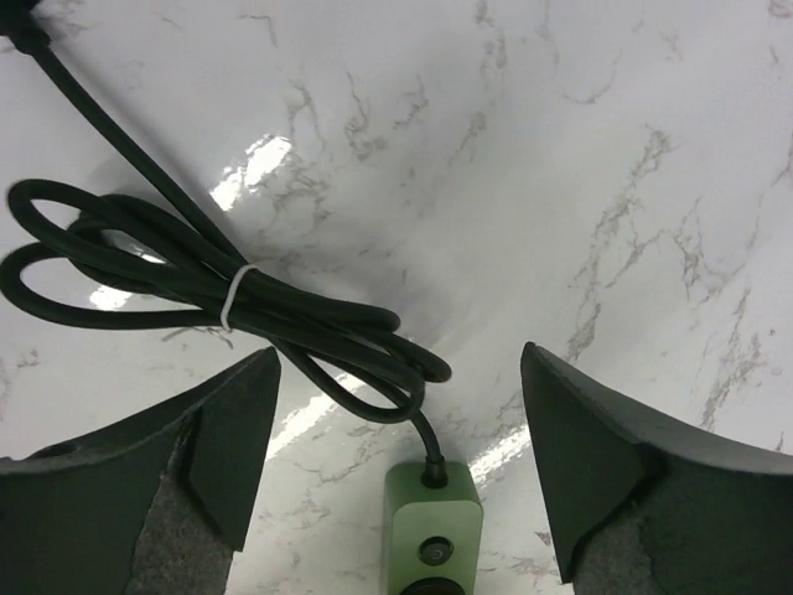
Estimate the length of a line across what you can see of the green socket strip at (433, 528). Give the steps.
Physical size ≈ 4.8 cm
Opposite edges: (385, 527), (481, 530)
Size in the image = √((481 - 385)² + (530 - 527)²) = 96 px
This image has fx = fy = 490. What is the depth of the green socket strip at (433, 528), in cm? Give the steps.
Depth = focal length · physical size / size in the image = 490 · 4.8 / 96 = 24.5 cm
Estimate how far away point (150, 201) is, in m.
0.199
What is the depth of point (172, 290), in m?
0.180
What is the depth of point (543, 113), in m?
0.210
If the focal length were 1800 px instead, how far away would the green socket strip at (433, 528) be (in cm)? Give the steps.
Depth = focal length · physical size / size in the image = 1800 · 4.8 / 96 = 90.0 cm
